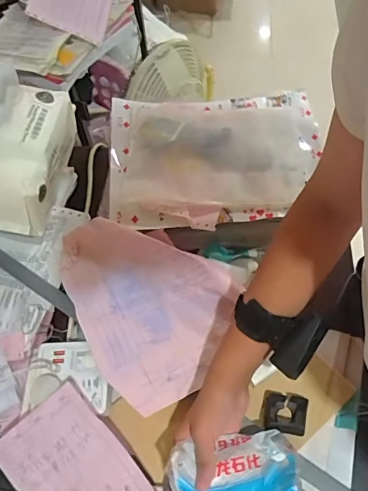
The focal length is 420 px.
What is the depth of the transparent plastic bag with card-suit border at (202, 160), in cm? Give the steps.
Opposite edges: (110, 167), (319, 158)
Real size ≈ 30.8 cm
Size in pixels = √((319 - 110)² + (167 - 158)²) = 209 px
Depth = focal length · real size / size in pixels = 420 · 30.8 / 209 = 61.9 cm
